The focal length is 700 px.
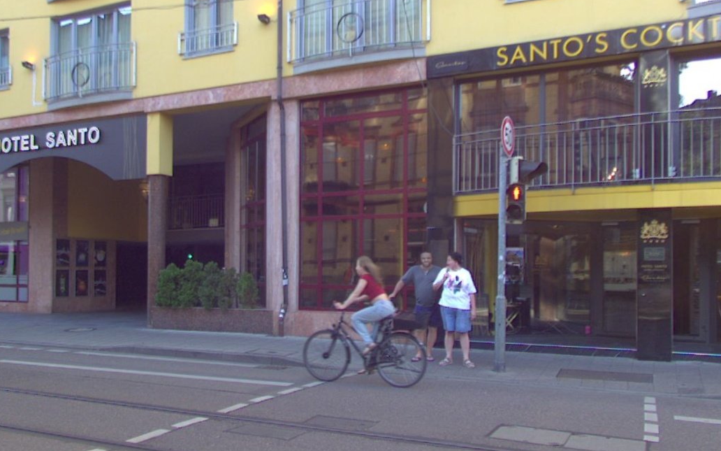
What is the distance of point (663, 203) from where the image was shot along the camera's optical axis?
445 inches

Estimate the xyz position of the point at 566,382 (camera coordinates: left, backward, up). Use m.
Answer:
(-2.87, -10.12, -2.16)

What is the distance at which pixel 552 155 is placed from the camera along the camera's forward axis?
1272 cm

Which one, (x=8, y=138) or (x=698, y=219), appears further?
(x=8, y=138)

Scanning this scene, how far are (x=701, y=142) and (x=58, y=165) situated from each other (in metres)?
17.4

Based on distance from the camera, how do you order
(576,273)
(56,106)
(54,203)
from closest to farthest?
(56,106) < (54,203) < (576,273)

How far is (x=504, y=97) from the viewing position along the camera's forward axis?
13279 millimetres

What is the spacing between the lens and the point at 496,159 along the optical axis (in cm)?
1320

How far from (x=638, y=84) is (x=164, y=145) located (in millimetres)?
9857

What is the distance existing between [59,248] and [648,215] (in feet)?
54.9

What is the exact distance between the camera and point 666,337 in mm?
11613

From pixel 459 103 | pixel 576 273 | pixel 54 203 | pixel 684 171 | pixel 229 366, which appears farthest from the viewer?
pixel 576 273

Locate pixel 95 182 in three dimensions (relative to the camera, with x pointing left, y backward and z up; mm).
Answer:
(8866, -22550, 1402)

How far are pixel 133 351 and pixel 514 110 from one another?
8260 mm

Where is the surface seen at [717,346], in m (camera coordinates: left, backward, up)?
(-5.97, -12.42, -2.00)

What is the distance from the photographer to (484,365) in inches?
443

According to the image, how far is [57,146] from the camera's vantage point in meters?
17.0

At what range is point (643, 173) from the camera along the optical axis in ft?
38.9

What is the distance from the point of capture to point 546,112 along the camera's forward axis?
1285 cm

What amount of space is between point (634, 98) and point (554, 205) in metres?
2.31

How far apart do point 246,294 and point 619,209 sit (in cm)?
737

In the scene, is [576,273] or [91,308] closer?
[91,308]

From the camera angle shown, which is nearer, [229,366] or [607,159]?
[229,366]
